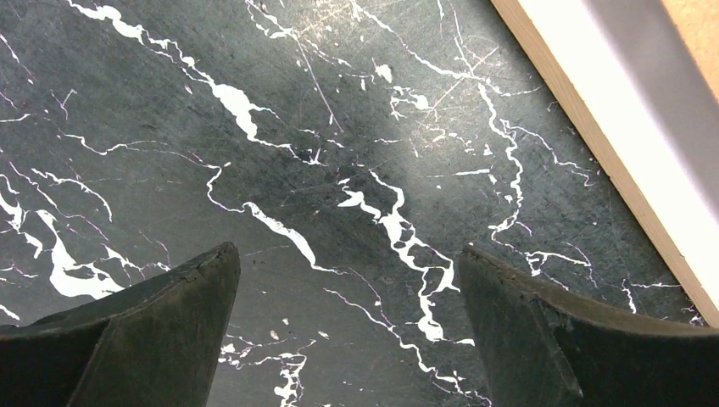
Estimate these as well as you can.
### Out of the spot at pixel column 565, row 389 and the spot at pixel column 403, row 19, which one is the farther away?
The spot at pixel column 403, row 19

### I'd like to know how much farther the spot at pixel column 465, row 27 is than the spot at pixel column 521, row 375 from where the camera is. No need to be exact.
67 mm

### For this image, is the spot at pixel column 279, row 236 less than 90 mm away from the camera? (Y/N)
N

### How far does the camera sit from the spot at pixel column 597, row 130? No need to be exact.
166 mm

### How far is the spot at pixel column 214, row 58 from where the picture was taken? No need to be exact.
158 mm

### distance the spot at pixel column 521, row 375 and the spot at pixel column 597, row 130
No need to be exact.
126 mm

